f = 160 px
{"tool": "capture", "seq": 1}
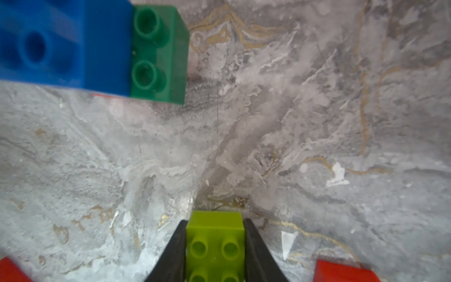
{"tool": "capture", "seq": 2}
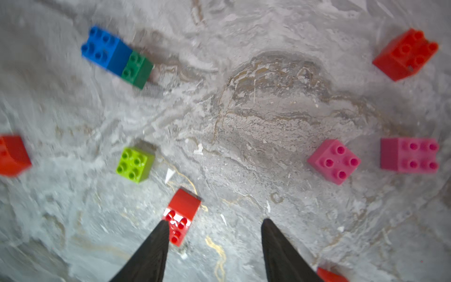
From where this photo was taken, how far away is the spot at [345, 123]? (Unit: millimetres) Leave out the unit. 180
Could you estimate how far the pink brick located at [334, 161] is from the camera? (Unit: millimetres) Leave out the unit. 159
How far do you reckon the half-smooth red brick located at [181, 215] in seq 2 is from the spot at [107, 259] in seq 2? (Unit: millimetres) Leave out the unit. 131
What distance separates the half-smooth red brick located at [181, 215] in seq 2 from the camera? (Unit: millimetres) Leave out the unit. 175
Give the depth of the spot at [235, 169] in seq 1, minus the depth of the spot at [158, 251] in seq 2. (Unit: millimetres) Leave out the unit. 22
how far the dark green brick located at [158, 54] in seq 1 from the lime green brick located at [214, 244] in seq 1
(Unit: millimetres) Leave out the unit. 85
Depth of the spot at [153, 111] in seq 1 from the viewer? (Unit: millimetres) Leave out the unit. 102
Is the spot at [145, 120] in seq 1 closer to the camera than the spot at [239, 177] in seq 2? Yes.
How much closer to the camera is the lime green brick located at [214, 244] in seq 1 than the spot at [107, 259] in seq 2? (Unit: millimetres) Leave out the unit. 128
